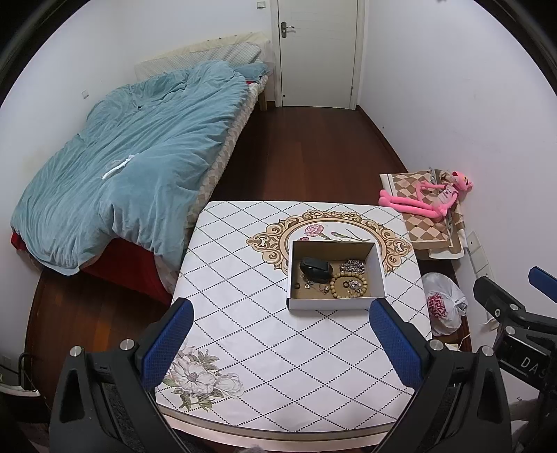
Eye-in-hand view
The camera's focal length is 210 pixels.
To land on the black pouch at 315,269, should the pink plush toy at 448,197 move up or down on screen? down
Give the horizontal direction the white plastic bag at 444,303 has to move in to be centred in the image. left
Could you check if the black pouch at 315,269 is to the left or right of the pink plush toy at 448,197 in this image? left
